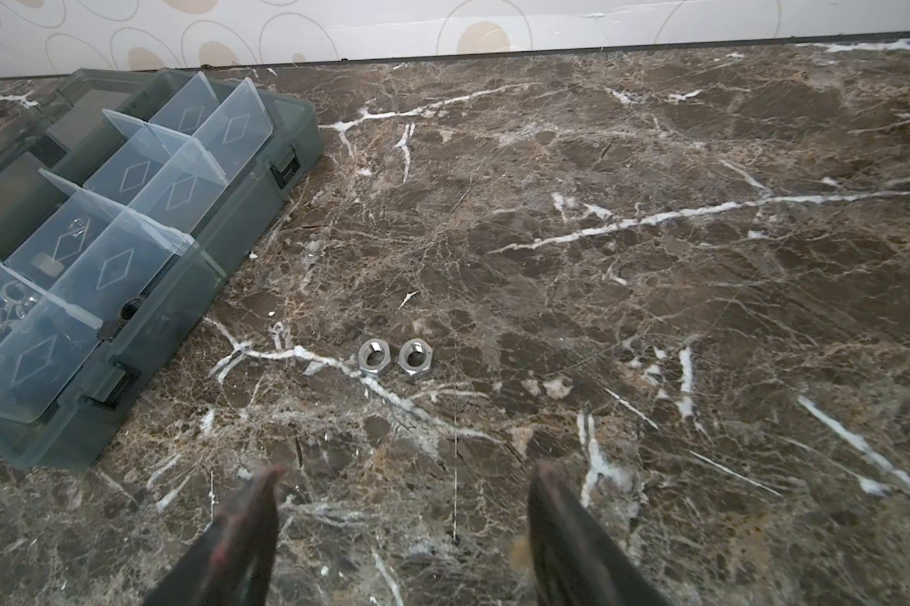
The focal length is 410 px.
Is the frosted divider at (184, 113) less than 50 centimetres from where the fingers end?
Yep.

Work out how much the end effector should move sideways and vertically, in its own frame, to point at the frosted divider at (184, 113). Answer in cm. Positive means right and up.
-20.5, 3.0

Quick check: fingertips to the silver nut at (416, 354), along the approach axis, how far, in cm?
15.2

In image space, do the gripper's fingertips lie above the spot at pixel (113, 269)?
Nope.

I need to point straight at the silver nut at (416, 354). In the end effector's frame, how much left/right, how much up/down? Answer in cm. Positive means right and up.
0.9, -8.5

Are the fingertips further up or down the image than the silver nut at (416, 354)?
Down.

